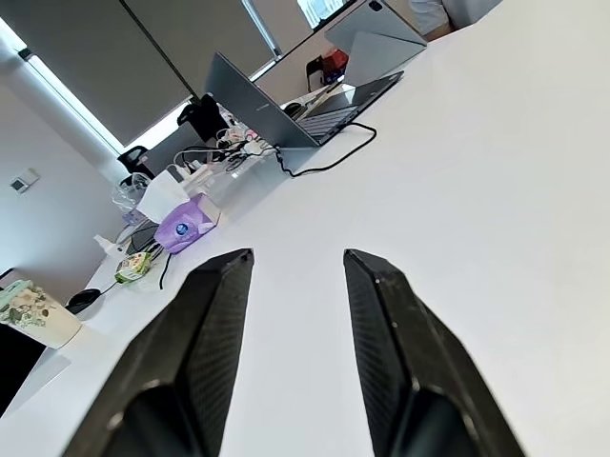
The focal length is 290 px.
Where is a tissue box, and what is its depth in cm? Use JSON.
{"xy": [195, 216], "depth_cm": 57.0}
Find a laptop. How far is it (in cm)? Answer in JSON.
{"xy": [261, 116], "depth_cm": 60.4}
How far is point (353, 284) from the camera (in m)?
0.091
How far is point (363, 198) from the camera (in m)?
0.341
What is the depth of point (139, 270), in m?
0.607
